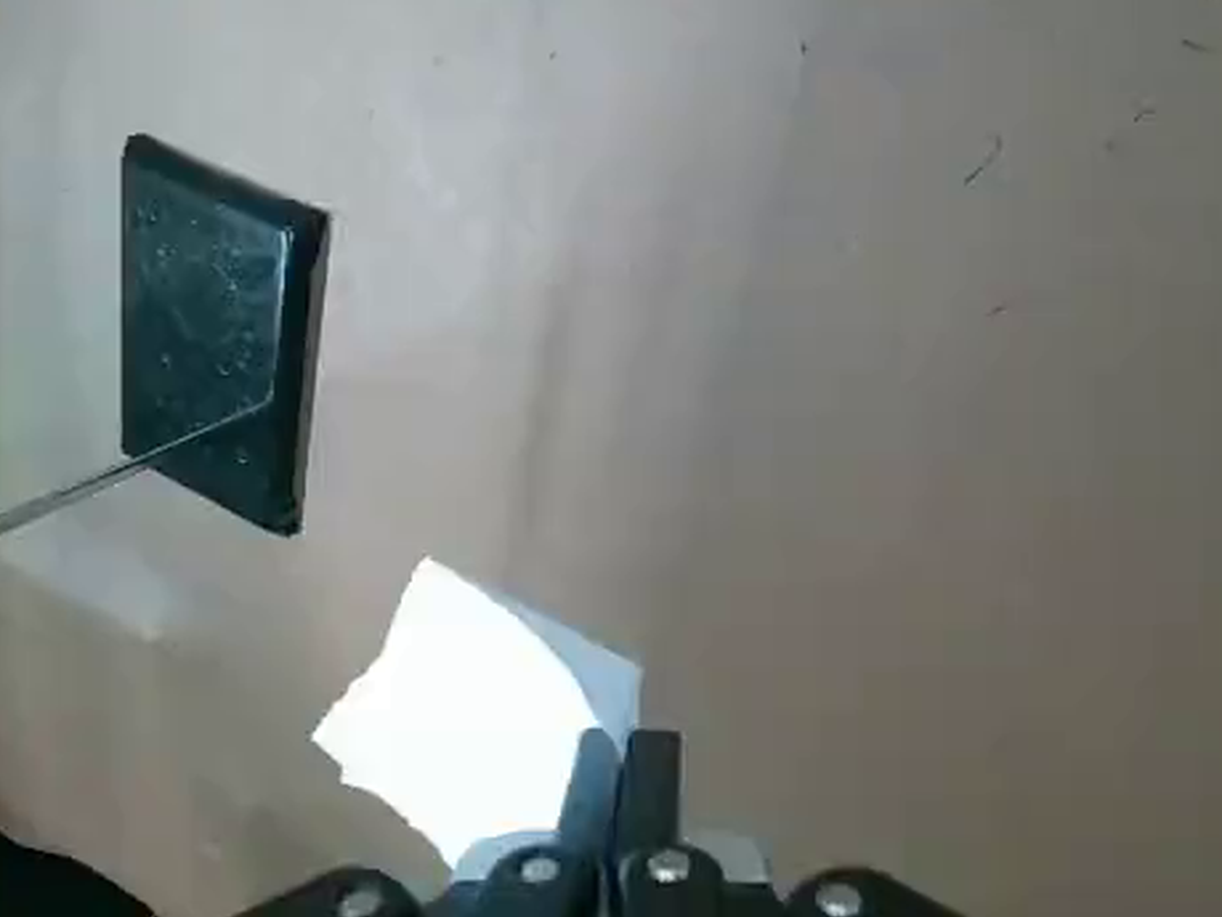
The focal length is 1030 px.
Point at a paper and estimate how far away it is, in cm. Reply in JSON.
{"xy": [479, 697], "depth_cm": 18.0}
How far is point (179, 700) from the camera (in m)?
0.743
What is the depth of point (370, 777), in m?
0.182
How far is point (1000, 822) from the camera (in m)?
0.504
